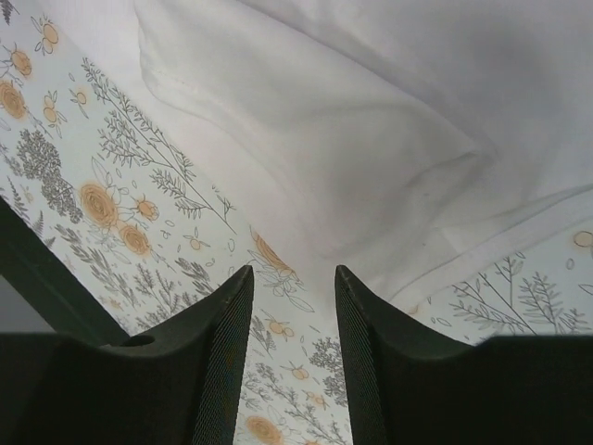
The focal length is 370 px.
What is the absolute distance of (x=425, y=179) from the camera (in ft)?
0.620

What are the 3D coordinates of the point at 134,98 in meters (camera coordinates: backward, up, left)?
(-0.240, 0.085, 0.107)

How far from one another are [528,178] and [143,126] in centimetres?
23.3

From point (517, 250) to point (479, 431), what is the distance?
0.570ft

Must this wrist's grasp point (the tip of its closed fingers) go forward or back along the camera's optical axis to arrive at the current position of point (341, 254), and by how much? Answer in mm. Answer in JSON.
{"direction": "forward", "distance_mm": 80}

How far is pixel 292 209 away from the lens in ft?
0.754

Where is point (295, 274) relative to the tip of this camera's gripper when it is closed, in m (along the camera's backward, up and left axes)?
(-0.103, -0.014, 0.000)

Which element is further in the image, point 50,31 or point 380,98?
point 50,31

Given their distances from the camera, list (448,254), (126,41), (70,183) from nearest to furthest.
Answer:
(448,254), (126,41), (70,183)

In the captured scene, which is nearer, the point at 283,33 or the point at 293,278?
the point at 283,33

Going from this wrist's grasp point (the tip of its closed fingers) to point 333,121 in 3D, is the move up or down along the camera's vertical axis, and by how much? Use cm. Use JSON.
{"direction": "up", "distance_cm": 7.5}

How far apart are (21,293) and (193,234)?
30.8 cm

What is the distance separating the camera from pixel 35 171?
0.317 metres

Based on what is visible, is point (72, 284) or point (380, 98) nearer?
point (380, 98)

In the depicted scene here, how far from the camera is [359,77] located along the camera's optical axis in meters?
0.180

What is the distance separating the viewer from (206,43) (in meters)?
0.185

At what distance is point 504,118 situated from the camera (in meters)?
0.163

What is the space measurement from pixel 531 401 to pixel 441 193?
0.170m

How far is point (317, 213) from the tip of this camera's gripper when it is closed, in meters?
0.080

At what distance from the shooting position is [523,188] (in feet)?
0.565

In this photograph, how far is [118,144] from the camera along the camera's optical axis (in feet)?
0.865

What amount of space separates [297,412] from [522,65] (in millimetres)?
302

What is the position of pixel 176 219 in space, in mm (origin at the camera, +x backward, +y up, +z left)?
(-274, 6, 91)

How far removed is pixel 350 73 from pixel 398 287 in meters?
0.127

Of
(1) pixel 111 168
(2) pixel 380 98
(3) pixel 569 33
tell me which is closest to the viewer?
(3) pixel 569 33

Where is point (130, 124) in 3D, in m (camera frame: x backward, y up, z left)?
(-0.251, 0.071, 0.116)

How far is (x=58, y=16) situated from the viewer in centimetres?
23.5
